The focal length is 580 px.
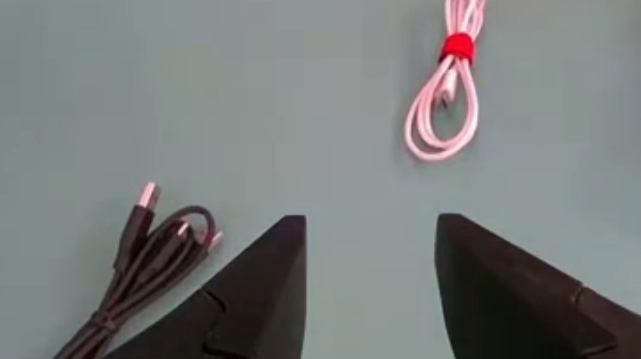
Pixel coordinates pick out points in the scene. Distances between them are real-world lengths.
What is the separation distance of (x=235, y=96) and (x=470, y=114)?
0.455 feet

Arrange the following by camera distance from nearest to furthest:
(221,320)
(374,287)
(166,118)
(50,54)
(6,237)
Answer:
(221,320) → (374,287) → (6,237) → (166,118) → (50,54)

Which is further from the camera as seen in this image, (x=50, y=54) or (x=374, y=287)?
(x=50, y=54)

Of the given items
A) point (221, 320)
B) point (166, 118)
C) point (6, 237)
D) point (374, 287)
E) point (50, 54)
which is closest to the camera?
point (221, 320)

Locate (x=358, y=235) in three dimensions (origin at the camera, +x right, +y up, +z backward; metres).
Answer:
(0.020, -0.028, -0.295)

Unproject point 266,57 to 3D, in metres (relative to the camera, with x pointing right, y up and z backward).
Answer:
(-0.034, 0.078, -0.365)

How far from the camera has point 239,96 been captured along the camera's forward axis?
0.35 meters

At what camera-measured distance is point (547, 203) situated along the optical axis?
0.971ft

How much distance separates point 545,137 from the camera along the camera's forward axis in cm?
31.7

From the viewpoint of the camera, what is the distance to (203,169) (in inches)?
12.72

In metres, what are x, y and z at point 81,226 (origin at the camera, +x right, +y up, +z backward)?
(-0.127, -0.025, -0.310)

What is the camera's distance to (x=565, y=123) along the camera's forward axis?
1.055ft

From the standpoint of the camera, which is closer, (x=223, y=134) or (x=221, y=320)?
(x=221, y=320)

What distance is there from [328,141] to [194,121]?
81 mm

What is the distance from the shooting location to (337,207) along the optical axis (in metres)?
0.30

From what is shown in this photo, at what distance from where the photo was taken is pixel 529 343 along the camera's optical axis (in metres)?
0.07

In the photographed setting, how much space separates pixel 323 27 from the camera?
376mm

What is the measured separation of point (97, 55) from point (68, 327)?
0.18 m

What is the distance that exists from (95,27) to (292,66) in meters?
0.14

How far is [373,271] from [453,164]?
7.6 cm

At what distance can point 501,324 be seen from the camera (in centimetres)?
7.8

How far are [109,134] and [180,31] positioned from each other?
90 millimetres

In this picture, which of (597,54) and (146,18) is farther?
(146,18)
